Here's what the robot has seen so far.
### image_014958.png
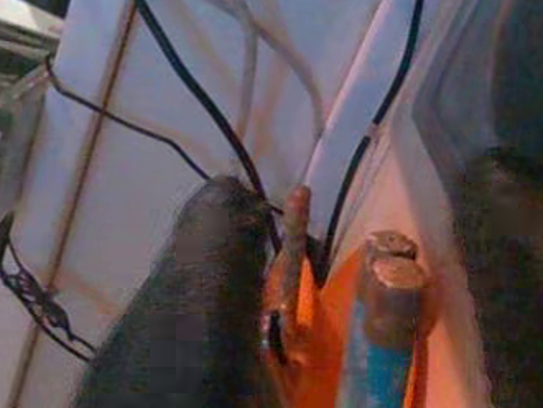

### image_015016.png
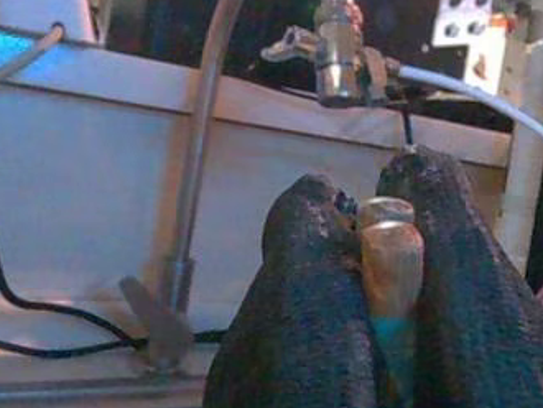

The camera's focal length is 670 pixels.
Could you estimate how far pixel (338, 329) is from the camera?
about 2.6 inches

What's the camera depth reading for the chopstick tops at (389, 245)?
about 2.9 inches

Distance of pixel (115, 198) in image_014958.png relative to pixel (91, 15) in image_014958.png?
about 5.5 inches

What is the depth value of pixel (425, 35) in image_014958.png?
about 16.9 inches

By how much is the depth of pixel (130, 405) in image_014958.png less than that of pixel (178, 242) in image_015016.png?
17.4 inches

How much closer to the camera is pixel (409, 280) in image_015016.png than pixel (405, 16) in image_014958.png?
14.5 inches

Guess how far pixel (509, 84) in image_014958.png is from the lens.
about 12.9 inches

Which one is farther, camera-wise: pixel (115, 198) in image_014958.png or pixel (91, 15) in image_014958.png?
pixel (115, 198) in image_014958.png

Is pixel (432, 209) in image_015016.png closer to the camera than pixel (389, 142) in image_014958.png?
yes

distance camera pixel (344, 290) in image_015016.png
about 2.8 inches

